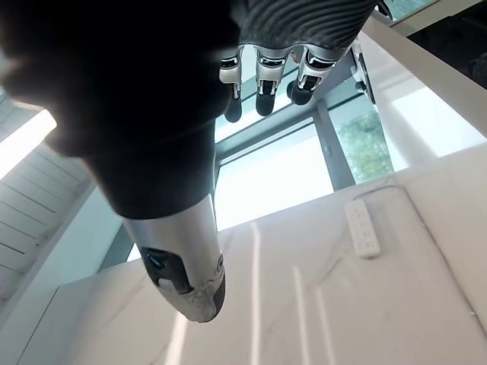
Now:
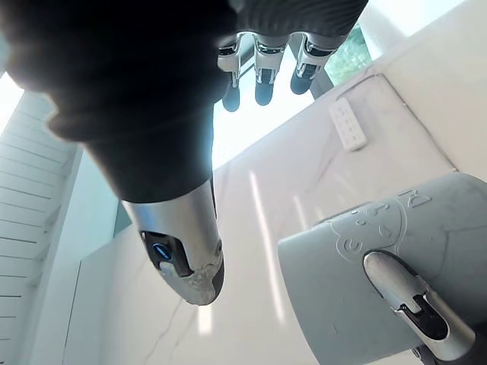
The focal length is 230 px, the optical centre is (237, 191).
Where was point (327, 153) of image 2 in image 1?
[337, 252]
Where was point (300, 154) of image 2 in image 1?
[309, 244]
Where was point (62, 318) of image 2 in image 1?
[17, 347]
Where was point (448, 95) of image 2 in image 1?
[471, 233]
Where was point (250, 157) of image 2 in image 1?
[258, 230]
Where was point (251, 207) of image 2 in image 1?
[247, 286]
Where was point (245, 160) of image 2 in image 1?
[252, 231]
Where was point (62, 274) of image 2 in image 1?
[35, 297]
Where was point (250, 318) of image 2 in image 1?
out of view
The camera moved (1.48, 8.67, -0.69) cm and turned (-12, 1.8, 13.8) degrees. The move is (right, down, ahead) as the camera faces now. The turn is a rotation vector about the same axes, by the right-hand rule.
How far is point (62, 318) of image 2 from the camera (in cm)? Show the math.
Match in image 1: (17, 347)
Lens distortion: too large to triangulate
Depth ≈ 139.9 cm
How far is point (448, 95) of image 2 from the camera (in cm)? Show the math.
Match in image 1: (471, 233)
Lens distortion: small
Without the rotation = (471, 233) rotated by (12, -1.8, -13.8) degrees = (456, 130)
Parallax in y = 130 − 95 = 35 px
Pixels from centre = 130 − 191 = -61 px
Depth = (focal length × move down − pixels from centre × move ahead) ÷ parallax = (230 × 8.67 − (-61) × (-0.69)) ÷ 35 = (1994.1 − 42.09) ÷ 35 = 1952.01 ÷ 35 = 55.8 cm
